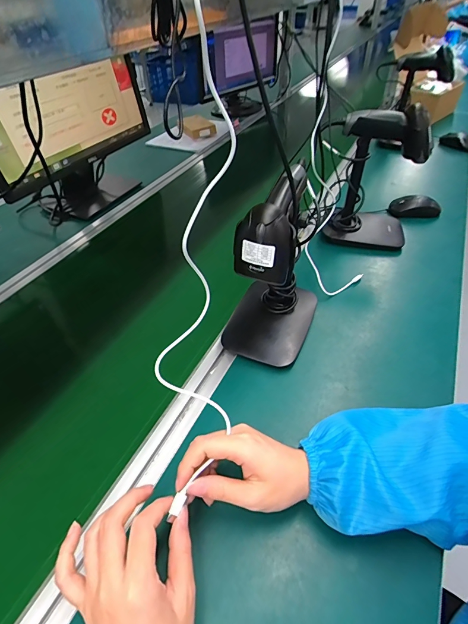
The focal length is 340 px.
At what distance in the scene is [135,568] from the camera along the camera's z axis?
259 millimetres

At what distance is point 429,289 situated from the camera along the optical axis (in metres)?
0.611

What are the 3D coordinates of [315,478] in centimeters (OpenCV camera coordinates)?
(8.1, 16.5, 34.2)

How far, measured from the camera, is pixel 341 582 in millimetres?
331

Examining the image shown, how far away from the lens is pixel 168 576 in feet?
0.960

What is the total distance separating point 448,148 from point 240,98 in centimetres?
91.4

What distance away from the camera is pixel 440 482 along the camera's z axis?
12.93 inches

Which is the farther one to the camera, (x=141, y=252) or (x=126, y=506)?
(x=141, y=252)

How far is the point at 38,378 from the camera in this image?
843 mm

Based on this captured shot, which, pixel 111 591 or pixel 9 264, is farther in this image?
pixel 9 264

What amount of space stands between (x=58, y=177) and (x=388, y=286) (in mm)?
770

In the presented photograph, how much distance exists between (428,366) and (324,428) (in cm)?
23.5

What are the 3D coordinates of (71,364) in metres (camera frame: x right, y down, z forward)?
(-0.410, 0.131, 0.871)

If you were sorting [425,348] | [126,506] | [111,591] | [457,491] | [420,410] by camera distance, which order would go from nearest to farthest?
[111,591]
[126,506]
[457,491]
[420,410]
[425,348]

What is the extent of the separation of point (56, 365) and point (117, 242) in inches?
13.41

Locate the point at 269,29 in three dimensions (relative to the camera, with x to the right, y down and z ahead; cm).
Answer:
(15.3, -119.9, 146.3)

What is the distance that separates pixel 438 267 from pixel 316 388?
0.382 meters

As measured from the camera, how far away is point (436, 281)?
0.619m

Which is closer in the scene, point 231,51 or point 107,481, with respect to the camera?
point 107,481

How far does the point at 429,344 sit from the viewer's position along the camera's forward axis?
0.538 m

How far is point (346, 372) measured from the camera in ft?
1.663

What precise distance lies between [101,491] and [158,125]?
1164 millimetres

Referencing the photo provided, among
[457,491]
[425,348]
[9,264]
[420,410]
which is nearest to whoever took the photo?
[457,491]
